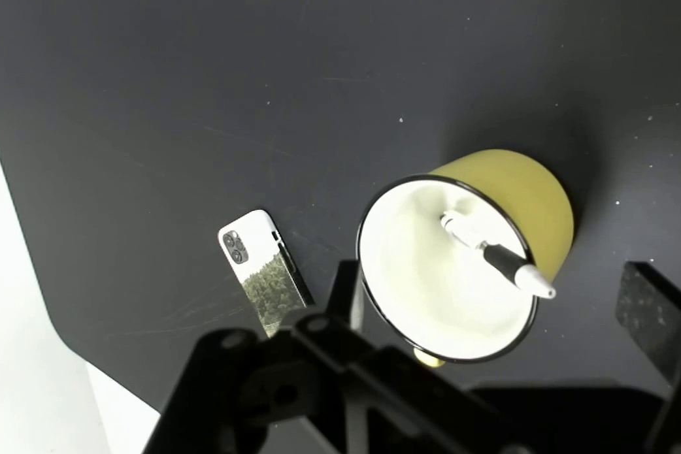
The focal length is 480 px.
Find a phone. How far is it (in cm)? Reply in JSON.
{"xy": [251, 242], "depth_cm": 43.1}
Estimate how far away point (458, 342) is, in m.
0.235
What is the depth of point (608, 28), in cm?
23.6
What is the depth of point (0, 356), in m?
0.816
